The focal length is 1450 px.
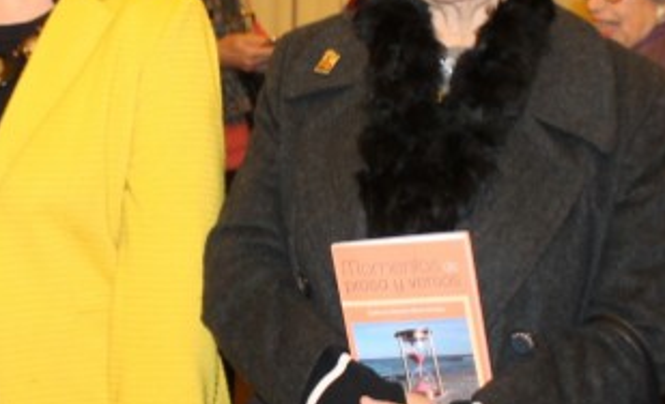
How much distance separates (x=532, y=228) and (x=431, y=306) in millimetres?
208

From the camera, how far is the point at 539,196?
6.91 feet

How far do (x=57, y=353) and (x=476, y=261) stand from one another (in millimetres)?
672

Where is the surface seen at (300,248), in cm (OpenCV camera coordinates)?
(-5, 7, 221)

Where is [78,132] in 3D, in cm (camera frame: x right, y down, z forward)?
(-40, -11, 228)

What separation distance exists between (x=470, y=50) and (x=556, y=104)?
6.2 inches

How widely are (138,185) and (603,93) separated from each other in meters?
0.73

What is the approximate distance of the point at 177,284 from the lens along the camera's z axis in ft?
7.44

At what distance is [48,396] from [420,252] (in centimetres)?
67

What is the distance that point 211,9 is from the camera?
551 centimetres

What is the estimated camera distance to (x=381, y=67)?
2197mm

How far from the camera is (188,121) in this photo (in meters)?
2.30

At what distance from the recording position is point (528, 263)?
2083mm

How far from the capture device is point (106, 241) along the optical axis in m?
2.29

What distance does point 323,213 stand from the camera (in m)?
2.18

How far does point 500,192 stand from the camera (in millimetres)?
2115

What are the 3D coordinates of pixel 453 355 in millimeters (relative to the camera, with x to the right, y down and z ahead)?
(165, 210, 2016)

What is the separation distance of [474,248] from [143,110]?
582 millimetres
